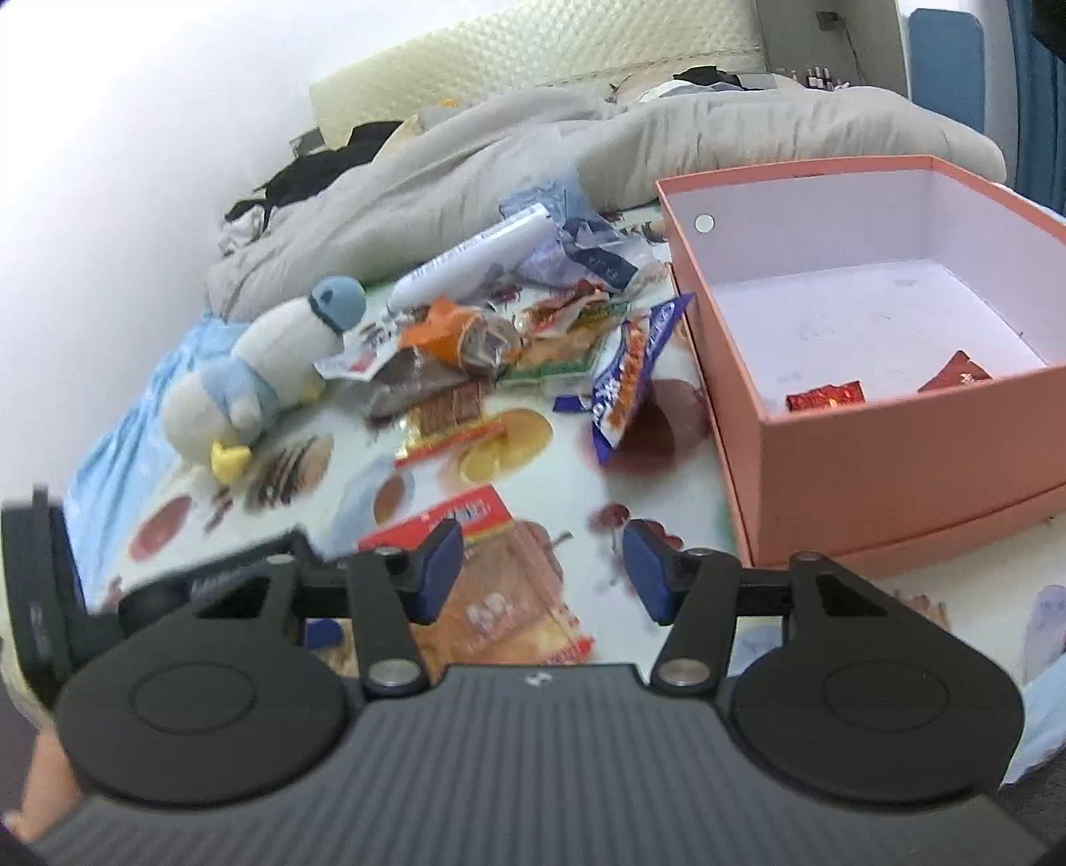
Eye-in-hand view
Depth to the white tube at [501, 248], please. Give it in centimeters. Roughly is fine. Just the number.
55
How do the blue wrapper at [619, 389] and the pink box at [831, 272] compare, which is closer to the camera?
blue wrapper
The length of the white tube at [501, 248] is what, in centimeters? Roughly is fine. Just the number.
22
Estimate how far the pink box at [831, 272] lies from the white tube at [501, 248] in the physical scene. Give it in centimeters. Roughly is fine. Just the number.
36
